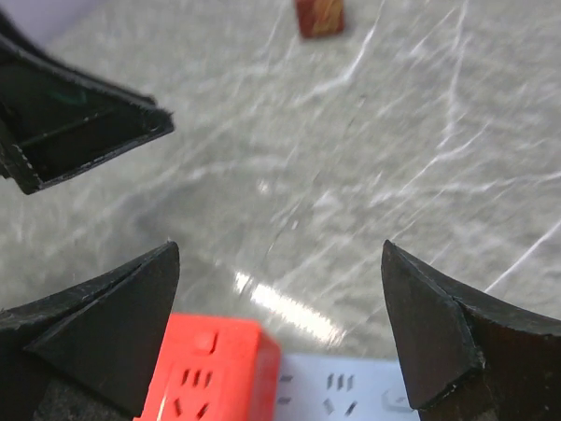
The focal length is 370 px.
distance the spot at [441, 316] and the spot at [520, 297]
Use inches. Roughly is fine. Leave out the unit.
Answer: 9
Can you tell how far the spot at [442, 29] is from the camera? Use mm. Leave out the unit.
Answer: 418
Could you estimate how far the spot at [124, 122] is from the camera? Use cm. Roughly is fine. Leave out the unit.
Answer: 21
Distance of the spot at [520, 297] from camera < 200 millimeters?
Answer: no
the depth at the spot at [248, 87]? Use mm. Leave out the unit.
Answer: 428
